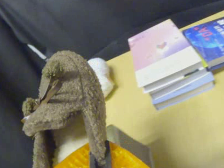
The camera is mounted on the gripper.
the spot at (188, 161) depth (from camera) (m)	0.33
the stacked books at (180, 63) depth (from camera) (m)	0.40
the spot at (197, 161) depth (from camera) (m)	0.32
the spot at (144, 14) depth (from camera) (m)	0.74
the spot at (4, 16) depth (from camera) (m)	0.68
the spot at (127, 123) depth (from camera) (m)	0.49
